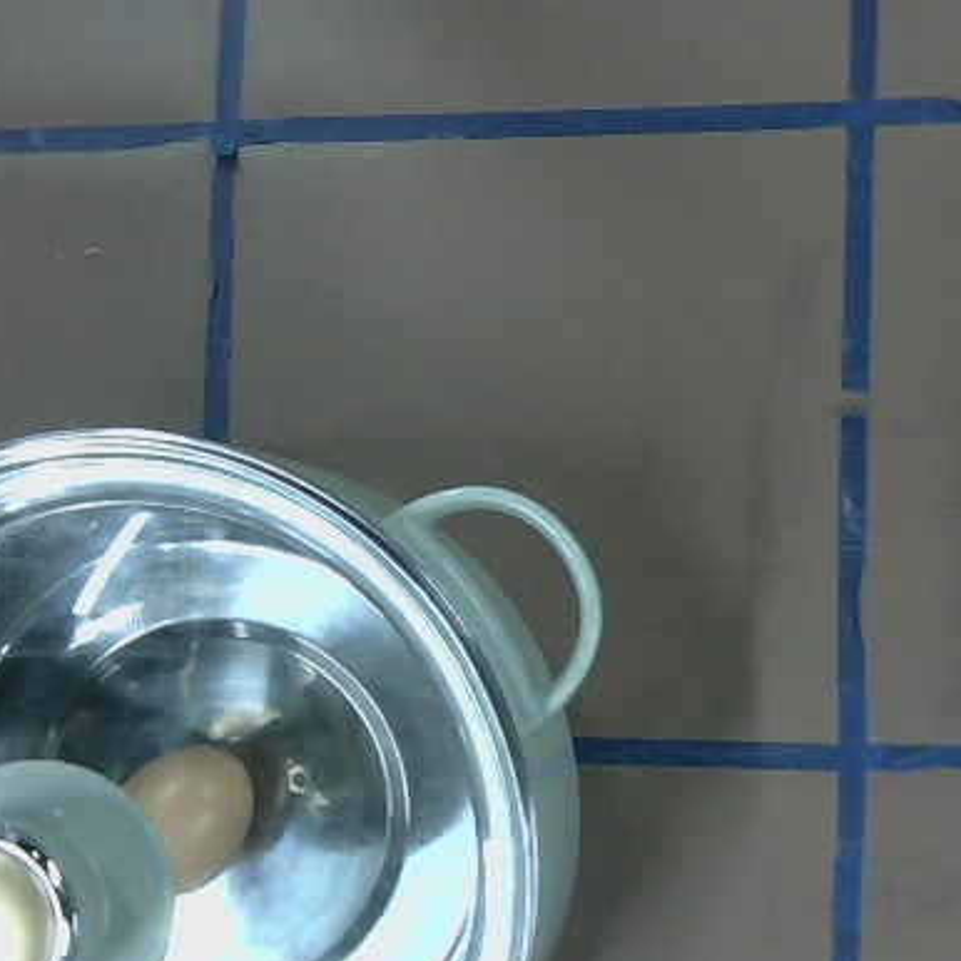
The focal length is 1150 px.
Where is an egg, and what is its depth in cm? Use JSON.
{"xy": [195, 790], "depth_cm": 37.3}
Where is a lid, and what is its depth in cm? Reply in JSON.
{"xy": [100, 603], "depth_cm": 38.7}
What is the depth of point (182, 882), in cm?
36.7
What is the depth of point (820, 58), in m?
0.424
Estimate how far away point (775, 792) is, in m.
0.420
